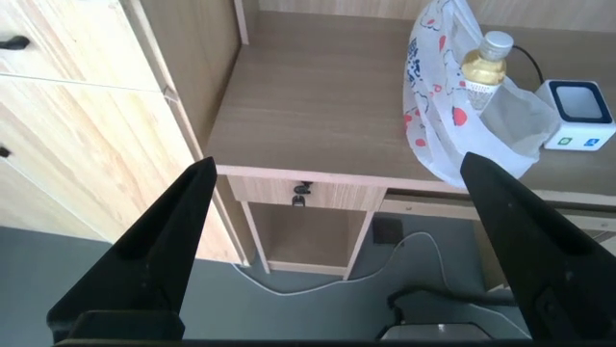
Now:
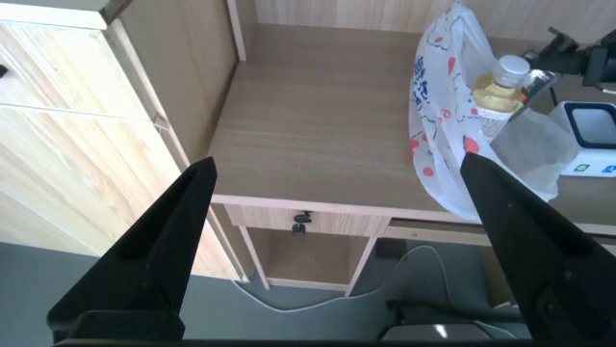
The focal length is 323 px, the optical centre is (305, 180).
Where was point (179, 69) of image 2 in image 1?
[187, 46]
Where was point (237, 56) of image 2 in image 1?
[240, 41]
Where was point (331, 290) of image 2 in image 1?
[330, 275]
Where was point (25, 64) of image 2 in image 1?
[46, 35]
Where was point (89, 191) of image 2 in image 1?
[98, 168]
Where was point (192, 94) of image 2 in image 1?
[199, 72]
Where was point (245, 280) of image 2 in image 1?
[246, 264]
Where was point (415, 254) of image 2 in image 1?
[412, 241]
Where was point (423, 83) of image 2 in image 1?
[416, 61]
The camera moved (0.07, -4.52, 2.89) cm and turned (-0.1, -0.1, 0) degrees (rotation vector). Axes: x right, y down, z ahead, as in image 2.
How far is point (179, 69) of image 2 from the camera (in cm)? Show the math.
Match in image 1: (187, 46)
Lens distortion: small
Without the rotation = (187, 46) rotated by (0.1, 0.1, 0) degrees = (188, 45)
Parallax in y = 45 - 69 = -24 px
Pixels from centre = 45 - 180 = -135 px
Depth = (focal length · move down - pixels from centre · move ahead) / parallax = (323 · (-4.52) - (-135) · 2.89) / (-24) = (-1459.96 - (-390.15)) / (-24) = -1069.81 / (-24) = 44.6 cm
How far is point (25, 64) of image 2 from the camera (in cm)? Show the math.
Match in image 1: (46, 35)
Lens distortion: small
Without the rotation = (46, 35) rotated by (0.1, 0.1, 0) degrees = (47, 35)
Parallax in y = 35 - 64 = -29 px
Pixels from centre = 35 - 180 = -145 px
Depth = (focal length · move down - pixels from centre · move ahead) / parallax = (323 · (-4.52) - (-145) · 2.89) / (-29) = (-1459.96 - (-419.05)) / (-29) = -1040.91 / (-29) = 35.9 cm
